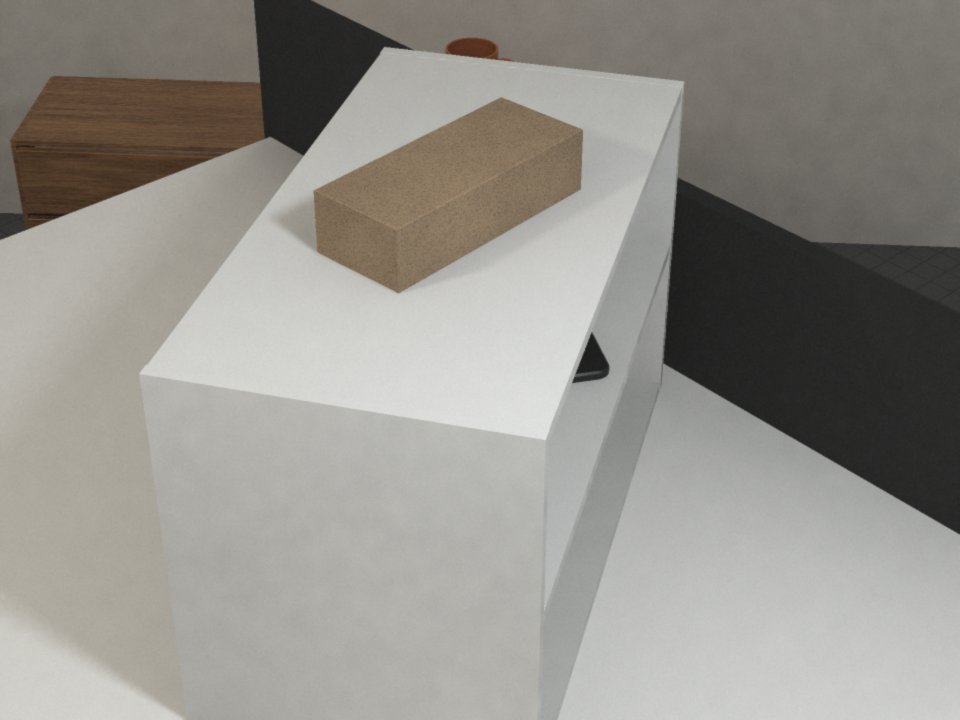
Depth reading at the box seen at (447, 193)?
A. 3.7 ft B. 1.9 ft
A
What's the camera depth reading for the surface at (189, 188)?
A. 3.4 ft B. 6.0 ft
B
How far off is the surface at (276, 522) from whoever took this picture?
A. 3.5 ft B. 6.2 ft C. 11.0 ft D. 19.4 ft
A
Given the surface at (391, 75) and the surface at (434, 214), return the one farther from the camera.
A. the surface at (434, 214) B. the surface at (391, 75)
B
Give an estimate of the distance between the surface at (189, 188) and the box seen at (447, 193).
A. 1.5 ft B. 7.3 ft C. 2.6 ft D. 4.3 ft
C
